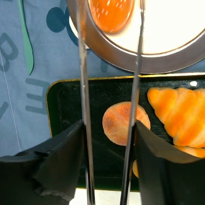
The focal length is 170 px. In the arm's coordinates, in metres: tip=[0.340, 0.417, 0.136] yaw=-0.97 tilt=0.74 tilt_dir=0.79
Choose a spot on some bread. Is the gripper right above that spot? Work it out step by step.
Bread: pixel (110, 15)
Going straight down, the gripper lands at: (122, 107)
Offset right in the image ~ -0.013 m
Offset up in the image ~ 0.113 m
Image right, in the arm's axes = (cos(yaw), sin(yaw)) = (cos(-0.97), sin(-0.97)) = (0.565, -0.825)
Image up, in the arm's axes = (-sin(yaw), cos(yaw)) = (0.825, 0.565)
Move = offset right * image right + offset up * image up = -0.013 * (0.565, -0.825) + 0.113 * (0.825, 0.565) = (0.086, 0.075) m
Goal = tip + move = (0.340, 0.417) + (0.086, 0.075) = (0.426, 0.492) m
Length of the move = sqrt(0.086**2 + 0.075**2) = 0.114 m
Lined up (within 0.02 m)? 0.114 >= 0.02, so no
